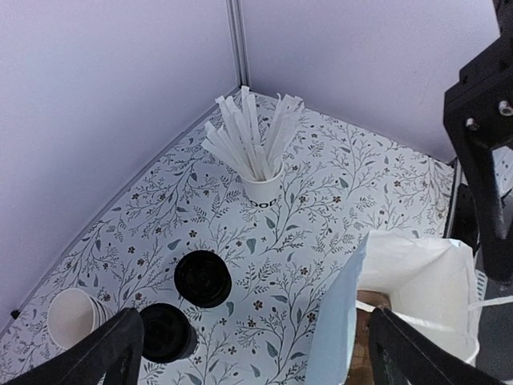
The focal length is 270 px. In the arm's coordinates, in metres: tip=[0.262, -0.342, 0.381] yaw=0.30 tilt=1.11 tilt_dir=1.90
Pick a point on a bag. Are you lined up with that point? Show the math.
Bag: at (426, 276)
Where the gripper would land if lowered vertically: (268, 361)
Offset right in the picture ≈ 0.209 m
Offset up in the picture ≈ 0.076 m
Picture right, in the arm's axes = (cos(yaw), sin(yaw)) = (cos(0.30), sin(0.30)) = (0.955, 0.296)
Picture up, in the arm's axes = (-sin(yaw), cos(yaw)) = (-0.296, 0.955)
Move = offset right × picture right + offset up × picture up = 0.209 × (0.955, 0.296) + 0.076 × (-0.296, 0.955) = (0.177, 0.134) m
New position = tip + move = (0.262, -0.342) + (0.177, 0.134) = (0.439, -0.208) m
Distance to move = √(0.177² + 0.134²) = 0.222 m
Lined up (within 0.02 m)? 0.222 ≥ 0.02, so no
